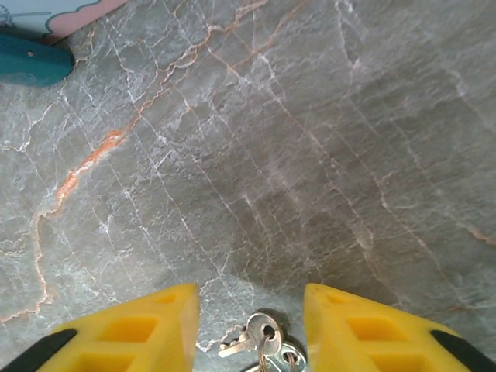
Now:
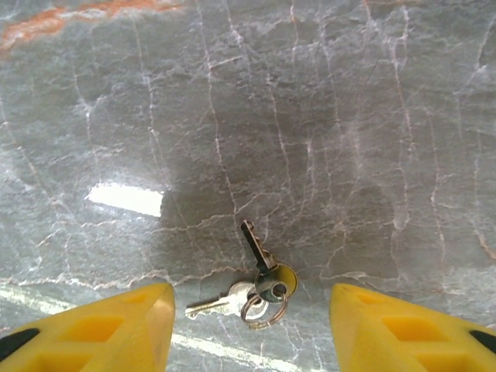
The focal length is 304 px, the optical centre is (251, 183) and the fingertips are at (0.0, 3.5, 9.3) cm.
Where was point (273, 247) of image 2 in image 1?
[262, 298]
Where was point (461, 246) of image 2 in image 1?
[453, 247]
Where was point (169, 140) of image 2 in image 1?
[155, 231]
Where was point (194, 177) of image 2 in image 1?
[181, 254]
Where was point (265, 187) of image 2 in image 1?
[231, 245]
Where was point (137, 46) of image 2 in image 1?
[114, 174]
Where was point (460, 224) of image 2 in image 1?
[435, 222]
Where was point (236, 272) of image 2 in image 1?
[244, 329]
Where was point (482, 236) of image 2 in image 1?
[472, 228]
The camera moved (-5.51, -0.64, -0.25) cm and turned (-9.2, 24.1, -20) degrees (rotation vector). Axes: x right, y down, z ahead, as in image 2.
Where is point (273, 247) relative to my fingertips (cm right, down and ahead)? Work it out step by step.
In image 1: (262, 298)
Lens distortion: small
Corrected for the turn = (262, 298) rotated by (9.2, -24.1, 20) degrees = (98, 227)
Shift in x = 98 - 273 = -175 px
Pixels from centre = 98 - 251 = -153 px
Depth = (focal length * move right - pixels from centre * move ahead) / shift = (304 * (-5.51) - (-153) * (-0.25)) / (-175) = (-1675.04 - 38.25) / (-175) = -1713.29 / (-175) = 9.8 cm
Right of the camera = (x - centre x) * depth / focal length = (273 - 251) * 9.8 / 304 = 0.7 cm
Down from the camera = (y - centre y) * depth / focal length = (247 - 183) * 9.8 / 304 = 2.1 cm
Offset = (right, down, depth) - fingertips = (0.7, 2.1, 9.8) - (0.0, 3.5, 9.3) = (0.7, -1.4, 0.5) cm
Is that point where the fingertips would close? maybe
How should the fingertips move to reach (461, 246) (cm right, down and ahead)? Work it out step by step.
In image 1: (453, 247)
Lens distortion: small
Corrected for the turn = (453, 247) rotated by (9.2, -24.1, 20) degrees = (281, 226)
Shift in x = 281 - 461 = -180 px
Pixels from centre = 281 - 251 = 30 px
Depth = (focal length * move right - pixels from centre * move ahead) / shift = (304 * (-5.51) - 30 * (-0.25)) / (-180) = (-1675.04 - (-7.5)) / (-180) = -1667.54 / (-180) = 9.3 cm
Right of the camera = (x - centre x) * depth / focal length = (461 - 251) * 9.3 / 304 = 6.4 cm
Down from the camera = (y - centre y) * depth / focal length = (246 - 183) * 9.3 / 304 = 1.9 cm
Offset = (right, down, depth) - fingertips = (6.4, 1.9, 9.3) - (0.0, 3.5, 9.3) = (6.4, -1.6, 0.0) cm
Is that point where the fingertips would close? no
